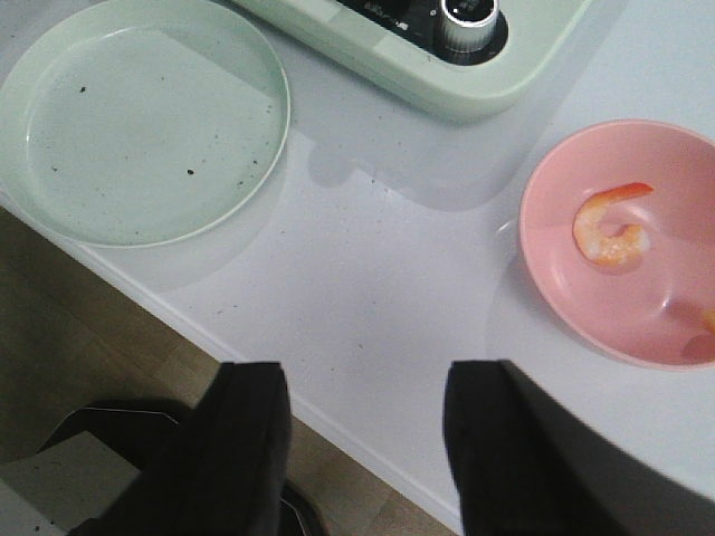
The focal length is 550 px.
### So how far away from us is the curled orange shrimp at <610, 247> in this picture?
12.9 inches

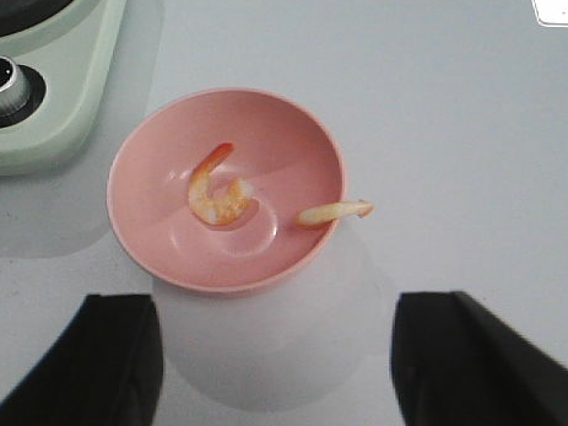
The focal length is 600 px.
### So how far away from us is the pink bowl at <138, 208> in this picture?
14.1 inches

